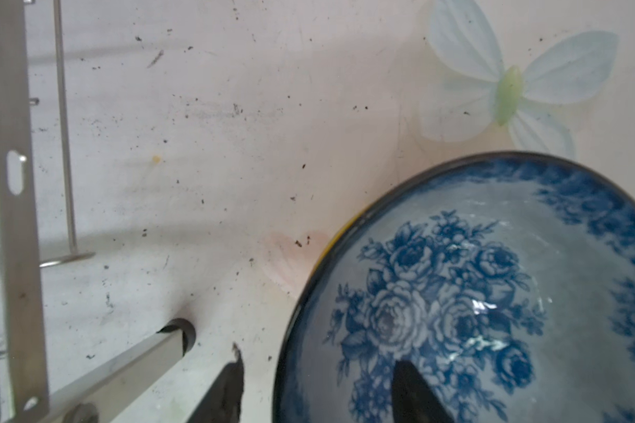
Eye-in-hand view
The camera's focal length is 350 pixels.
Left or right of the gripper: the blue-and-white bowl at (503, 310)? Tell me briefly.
Right, as far as I can tell.

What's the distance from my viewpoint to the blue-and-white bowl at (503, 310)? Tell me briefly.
Depth: 139 mm.

